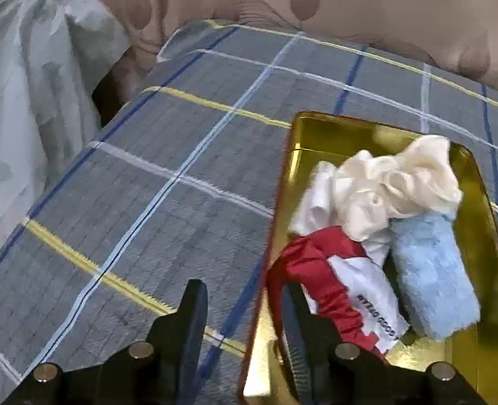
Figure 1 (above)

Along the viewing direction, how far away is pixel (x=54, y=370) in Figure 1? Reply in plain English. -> The distance between the lens and pixel (x=54, y=370) in Figure 1 is 6.4 cm.
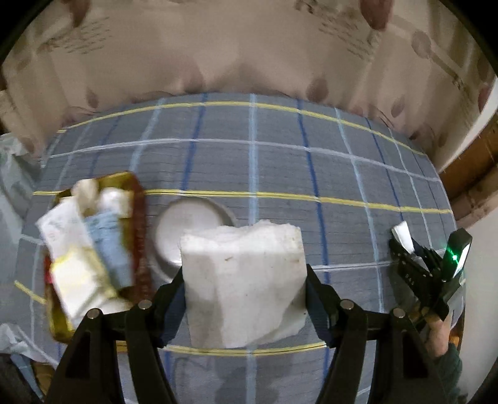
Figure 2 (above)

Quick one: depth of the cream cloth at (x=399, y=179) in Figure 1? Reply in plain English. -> The cream cloth at (x=399, y=179) in Figure 1 lies at roughly 17.7 cm from the camera.
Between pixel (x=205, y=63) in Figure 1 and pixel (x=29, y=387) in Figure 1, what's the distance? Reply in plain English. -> From pixel (x=205, y=63) in Figure 1 to pixel (x=29, y=387) in Figure 1 it is 42.4 cm.
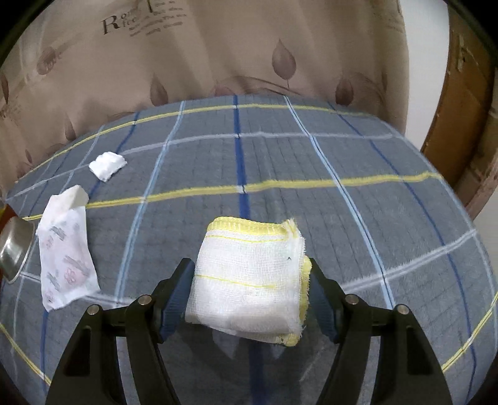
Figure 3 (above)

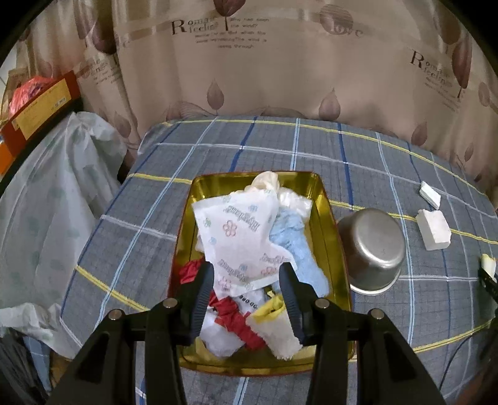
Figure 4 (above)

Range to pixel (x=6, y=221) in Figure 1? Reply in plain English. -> Relative to the camera, pixel (x=6, y=221) in Figure 1 sits at a depth of 55.0 cm.
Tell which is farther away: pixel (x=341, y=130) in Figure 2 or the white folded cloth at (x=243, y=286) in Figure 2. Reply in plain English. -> When pixel (x=341, y=130) in Figure 2 and the white folded cloth at (x=243, y=286) in Figure 2 are compared by camera distance, the farther is pixel (x=341, y=130) in Figure 2.
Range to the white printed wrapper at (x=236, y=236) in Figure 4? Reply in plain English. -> The estimated depth of the white printed wrapper at (x=236, y=236) in Figure 4 from the camera is 17.1 cm.
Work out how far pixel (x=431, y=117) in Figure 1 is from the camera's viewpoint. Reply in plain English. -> Along the camera's viewing axis, pixel (x=431, y=117) in Figure 1 is 34.8 cm out.
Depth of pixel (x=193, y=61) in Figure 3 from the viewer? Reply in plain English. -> From the lens, pixel (x=193, y=61) in Figure 3 is about 26.6 cm away.
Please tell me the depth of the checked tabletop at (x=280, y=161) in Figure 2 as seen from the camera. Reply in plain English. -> The camera depth at the checked tabletop at (x=280, y=161) in Figure 2 is 31.4 cm.
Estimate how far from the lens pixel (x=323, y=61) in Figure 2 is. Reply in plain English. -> By my estimate, pixel (x=323, y=61) in Figure 2 is 28.1 cm from the camera.
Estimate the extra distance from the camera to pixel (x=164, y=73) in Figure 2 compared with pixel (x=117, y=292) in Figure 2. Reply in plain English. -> Taking pixel (x=117, y=292) in Figure 2 as the reference, pixel (x=164, y=73) in Figure 2 is farther away by 13.2 cm.
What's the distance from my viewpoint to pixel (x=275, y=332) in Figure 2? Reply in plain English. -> The camera sees pixel (x=275, y=332) in Figure 2 at a depth of 9.1 cm.
